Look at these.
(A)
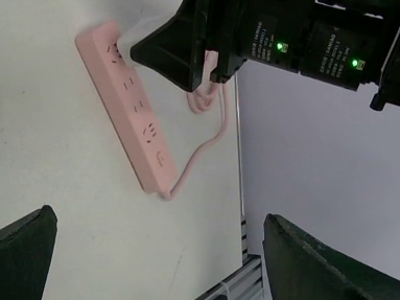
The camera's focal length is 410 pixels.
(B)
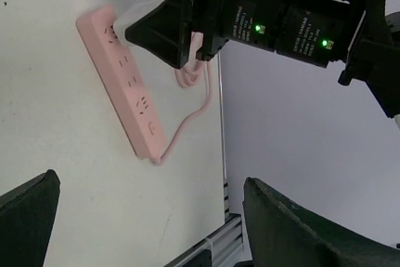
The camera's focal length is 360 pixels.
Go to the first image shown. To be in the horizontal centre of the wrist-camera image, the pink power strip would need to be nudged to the right.
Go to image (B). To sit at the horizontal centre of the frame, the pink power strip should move right.
